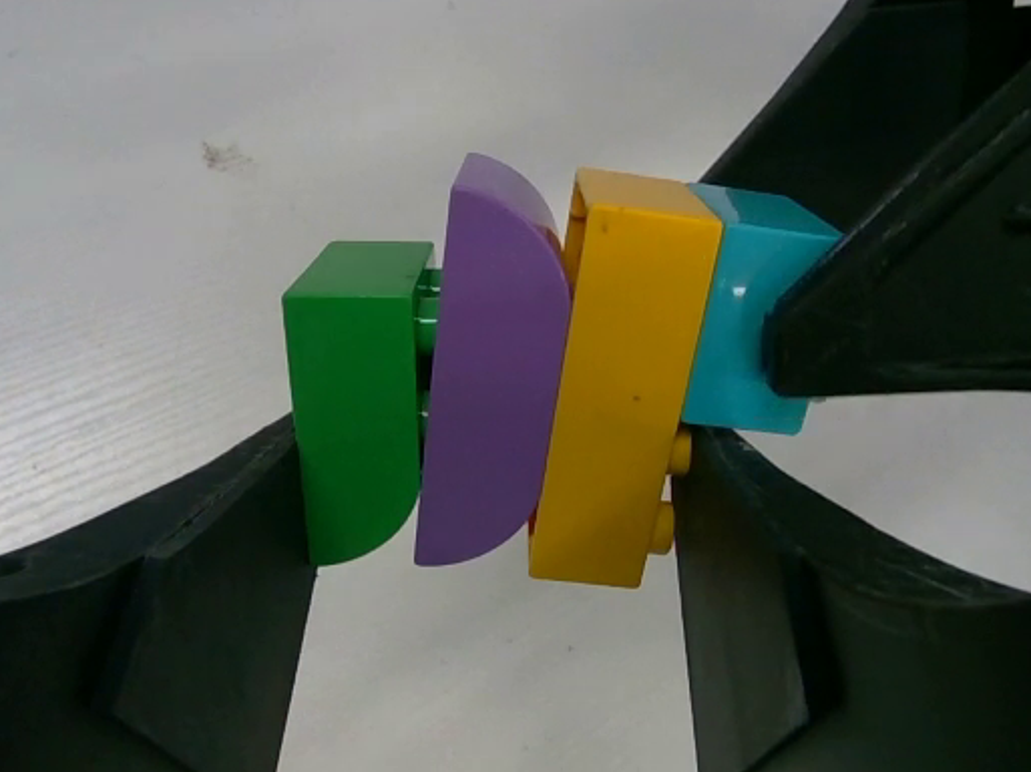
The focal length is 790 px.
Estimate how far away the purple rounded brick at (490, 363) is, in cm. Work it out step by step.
Actual size ≈ 1.8 cm
Endpoints: (433, 358), (559, 371)
Size in the image = √((559 - 433)² + (371 - 358)²) = 127 px
Depth = focal length · actual size / size in the image = 790 · 1.8 / 127 = 11.2 cm
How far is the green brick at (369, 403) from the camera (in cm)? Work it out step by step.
Actual size ≈ 1.8 cm
Endpoints: (292, 403), (417, 403)
Size in the image = 417 - 292 = 125 px
Depth = focal length · actual size / size in the image = 790 · 1.8 / 125 = 11.4 cm
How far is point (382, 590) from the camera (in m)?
0.296
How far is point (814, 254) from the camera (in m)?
0.109
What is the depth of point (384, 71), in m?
0.364
